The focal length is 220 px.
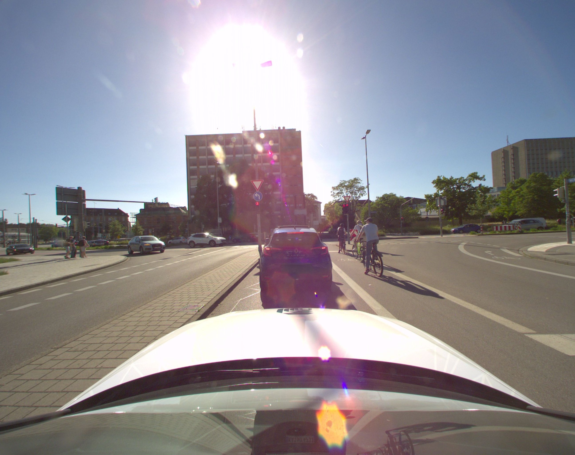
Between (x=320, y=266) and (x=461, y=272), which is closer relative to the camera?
(x=320, y=266)

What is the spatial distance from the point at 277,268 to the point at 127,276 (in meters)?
6.78

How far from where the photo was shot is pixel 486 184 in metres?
43.1

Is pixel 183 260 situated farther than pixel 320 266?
Yes

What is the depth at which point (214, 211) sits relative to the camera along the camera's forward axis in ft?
164

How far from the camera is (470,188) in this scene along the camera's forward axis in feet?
150

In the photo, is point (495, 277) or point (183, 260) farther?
point (183, 260)

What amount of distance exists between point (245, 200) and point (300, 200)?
33011 millimetres

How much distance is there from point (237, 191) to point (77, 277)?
43.3 m

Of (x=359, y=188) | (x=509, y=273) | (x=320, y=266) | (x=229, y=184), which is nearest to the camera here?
(x=320, y=266)

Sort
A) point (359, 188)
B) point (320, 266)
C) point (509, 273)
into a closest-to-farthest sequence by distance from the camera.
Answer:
point (320, 266)
point (509, 273)
point (359, 188)

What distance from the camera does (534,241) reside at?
43.3 ft

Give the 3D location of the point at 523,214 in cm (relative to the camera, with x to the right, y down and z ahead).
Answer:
(5080, -264, 4714)

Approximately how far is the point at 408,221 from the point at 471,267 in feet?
152

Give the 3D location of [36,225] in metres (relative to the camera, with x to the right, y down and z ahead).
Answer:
(-63.64, -0.18, 53.72)

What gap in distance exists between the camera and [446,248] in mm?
13046

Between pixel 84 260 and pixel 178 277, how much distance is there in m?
13.9

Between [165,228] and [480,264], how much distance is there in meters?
56.1

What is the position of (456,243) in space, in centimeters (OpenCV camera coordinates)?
(1128, 116, 1469)

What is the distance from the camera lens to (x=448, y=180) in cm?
4500

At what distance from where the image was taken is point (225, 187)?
170 ft

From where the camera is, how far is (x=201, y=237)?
24.4 metres

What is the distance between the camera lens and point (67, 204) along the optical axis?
18.8m
